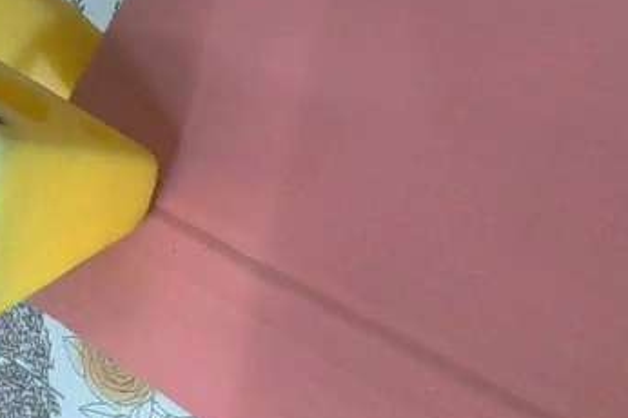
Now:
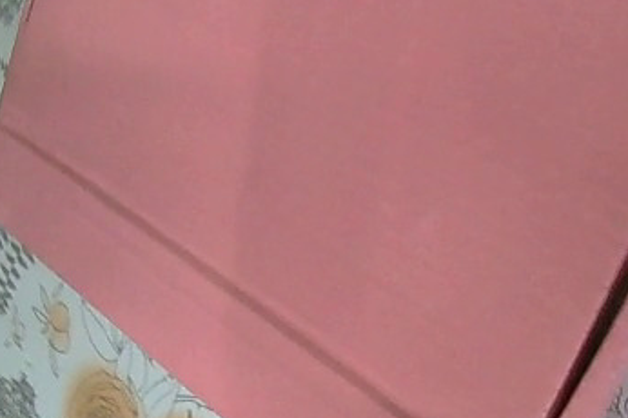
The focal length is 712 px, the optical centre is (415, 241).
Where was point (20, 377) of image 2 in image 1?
hidden
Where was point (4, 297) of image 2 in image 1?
hidden
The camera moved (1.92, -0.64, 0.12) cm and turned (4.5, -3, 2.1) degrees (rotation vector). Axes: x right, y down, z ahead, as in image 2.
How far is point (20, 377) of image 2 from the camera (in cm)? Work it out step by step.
Match in image 1: hidden, so can't triangulate
Estimated depth: about 25.7 cm
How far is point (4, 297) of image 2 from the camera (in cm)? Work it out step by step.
Match in image 1: hidden, so can't triangulate
Estimated depth: about 26.3 cm
